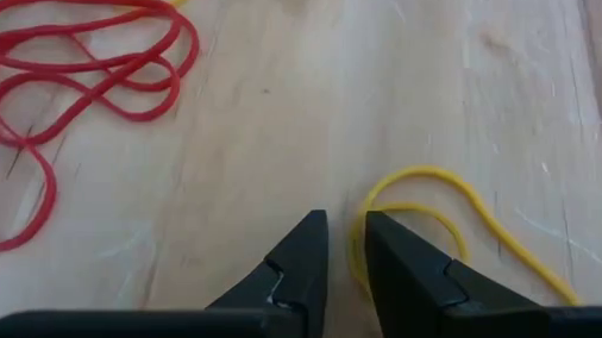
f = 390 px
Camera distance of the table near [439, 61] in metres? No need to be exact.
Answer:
0.13
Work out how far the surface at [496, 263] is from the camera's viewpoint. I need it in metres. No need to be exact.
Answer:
0.11
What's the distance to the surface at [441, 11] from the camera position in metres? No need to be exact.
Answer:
0.14
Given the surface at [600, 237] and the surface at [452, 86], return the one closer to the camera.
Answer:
surface at [600, 237]
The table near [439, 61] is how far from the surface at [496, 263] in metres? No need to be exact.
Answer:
0.07
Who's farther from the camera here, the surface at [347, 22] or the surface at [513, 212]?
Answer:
surface at [347, 22]
